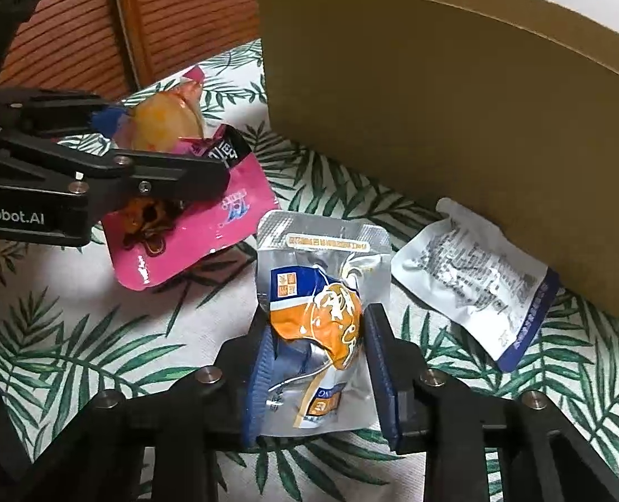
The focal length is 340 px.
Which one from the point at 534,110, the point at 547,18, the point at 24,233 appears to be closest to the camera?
the point at 24,233

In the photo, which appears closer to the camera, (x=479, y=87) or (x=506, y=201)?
(x=479, y=87)

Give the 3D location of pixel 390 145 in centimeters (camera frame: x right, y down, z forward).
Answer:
(4.7, -6.1, 18.8)

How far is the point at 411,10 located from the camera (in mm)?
120

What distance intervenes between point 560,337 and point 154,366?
0.674 feet

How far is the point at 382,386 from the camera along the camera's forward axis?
8.1cm

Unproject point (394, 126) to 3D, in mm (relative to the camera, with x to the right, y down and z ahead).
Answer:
(47, -68, 177)

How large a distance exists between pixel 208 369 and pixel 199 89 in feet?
0.47

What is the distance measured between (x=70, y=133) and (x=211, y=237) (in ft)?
0.34

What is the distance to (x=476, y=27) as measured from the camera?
4.20 inches

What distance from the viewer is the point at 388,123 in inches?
7.01

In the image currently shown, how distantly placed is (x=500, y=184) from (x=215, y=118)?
234 mm

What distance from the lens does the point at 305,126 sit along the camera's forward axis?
228 millimetres

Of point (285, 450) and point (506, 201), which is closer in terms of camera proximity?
point (285, 450)

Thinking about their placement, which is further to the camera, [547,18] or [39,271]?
[547,18]

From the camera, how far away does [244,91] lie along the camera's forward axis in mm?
311

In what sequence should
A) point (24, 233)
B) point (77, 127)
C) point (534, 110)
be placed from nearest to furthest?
1. point (24, 233)
2. point (534, 110)
3. point (77, 127)

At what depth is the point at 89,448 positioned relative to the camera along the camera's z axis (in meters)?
0.05

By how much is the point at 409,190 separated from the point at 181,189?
0.14 m

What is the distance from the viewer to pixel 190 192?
13.6 cm

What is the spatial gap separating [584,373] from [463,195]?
0.403ft

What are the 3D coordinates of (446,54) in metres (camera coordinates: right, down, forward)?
(0.061, -0.086, 0.125)

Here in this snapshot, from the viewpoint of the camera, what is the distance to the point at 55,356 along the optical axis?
14.4 cm
